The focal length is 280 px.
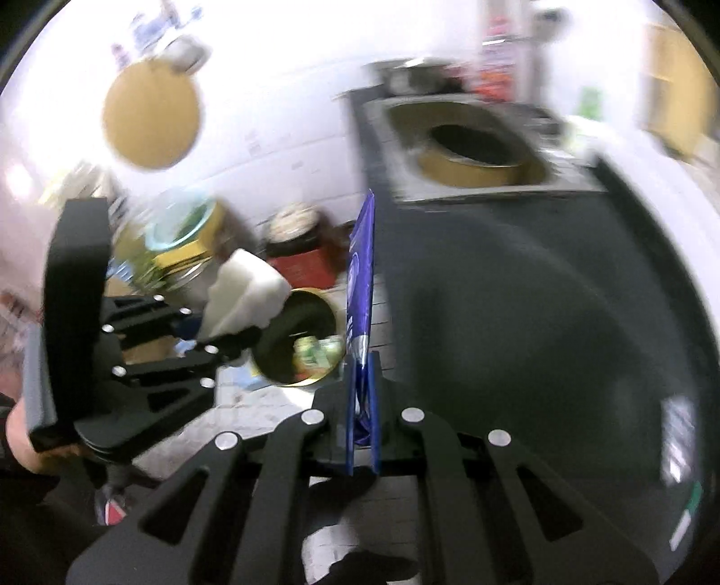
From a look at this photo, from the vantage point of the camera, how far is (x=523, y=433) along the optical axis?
0.683 feet

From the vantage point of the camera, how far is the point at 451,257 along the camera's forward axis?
326mm

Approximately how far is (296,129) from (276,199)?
1.147ft

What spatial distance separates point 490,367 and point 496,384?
0.060ft

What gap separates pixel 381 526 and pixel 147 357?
1256 millimetres

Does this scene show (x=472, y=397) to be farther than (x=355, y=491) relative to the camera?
No

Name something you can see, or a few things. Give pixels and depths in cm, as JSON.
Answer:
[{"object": "black counter", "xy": [540, 315], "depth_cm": 26.7}, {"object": "foam", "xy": [245, 293], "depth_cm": 17.4}, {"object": "tube", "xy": [362, 269], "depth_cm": 14.2}, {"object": "steel sink", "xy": [473, 149], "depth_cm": 53.1}]

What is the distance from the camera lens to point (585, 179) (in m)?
0.368

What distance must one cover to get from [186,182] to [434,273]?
115.7 cm

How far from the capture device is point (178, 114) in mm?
691

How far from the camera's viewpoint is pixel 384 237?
359mm

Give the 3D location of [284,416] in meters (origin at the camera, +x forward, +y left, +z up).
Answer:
(0.984, 0.306, -0.475)

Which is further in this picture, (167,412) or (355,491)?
(355,491)

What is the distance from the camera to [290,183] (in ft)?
3.509

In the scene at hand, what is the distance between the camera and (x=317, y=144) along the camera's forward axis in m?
0.935

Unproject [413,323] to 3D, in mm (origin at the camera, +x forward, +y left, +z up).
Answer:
(289, -54, -30)

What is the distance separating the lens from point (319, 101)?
2.576 feet

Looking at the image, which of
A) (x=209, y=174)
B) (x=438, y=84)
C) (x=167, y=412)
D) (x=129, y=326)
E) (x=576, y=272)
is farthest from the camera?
(x=209, y=174)
